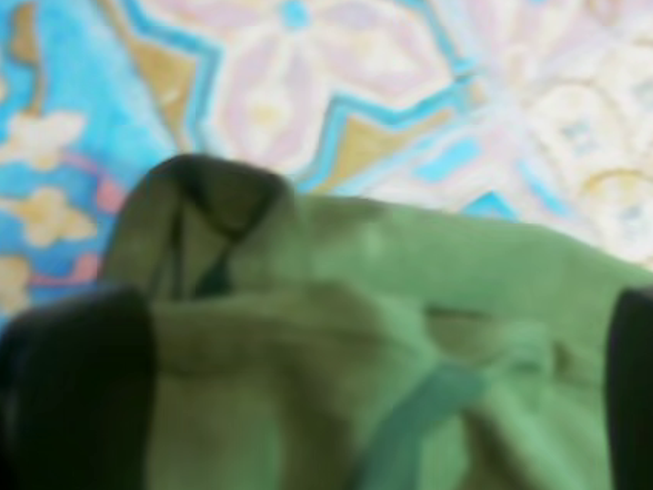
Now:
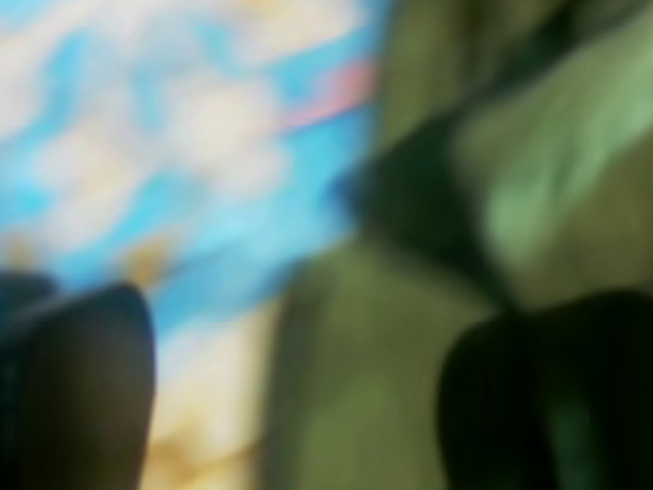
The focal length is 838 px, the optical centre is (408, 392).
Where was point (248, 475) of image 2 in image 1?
out of view
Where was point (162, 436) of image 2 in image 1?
out of view
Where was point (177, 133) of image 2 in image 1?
out of view
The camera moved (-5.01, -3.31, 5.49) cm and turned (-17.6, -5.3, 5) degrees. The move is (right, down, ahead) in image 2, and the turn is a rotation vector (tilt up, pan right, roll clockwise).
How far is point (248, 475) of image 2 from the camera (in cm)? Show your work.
Match in image 1: out of view, so can't triangulate
Depth by eye: about 11.6 cm
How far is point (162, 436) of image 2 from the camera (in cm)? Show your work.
Match in image 1: out of view, so can't triangulate
Depth by eye: about 11.6 cm
